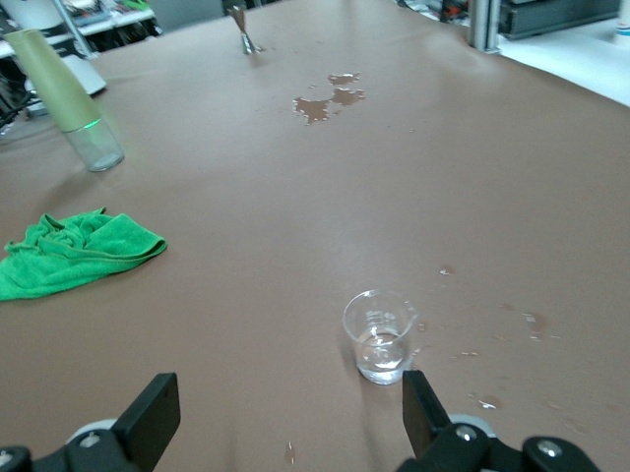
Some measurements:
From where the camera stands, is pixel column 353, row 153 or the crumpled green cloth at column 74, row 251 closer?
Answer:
the crumpled green cloth at column 74, row 251
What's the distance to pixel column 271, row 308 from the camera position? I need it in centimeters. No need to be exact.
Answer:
38cm
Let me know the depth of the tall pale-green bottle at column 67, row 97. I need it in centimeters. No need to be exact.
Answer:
63cm
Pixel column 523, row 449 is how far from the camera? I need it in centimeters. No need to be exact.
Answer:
10cm
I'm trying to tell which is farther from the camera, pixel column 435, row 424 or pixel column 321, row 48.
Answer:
pixel column 321, row 48
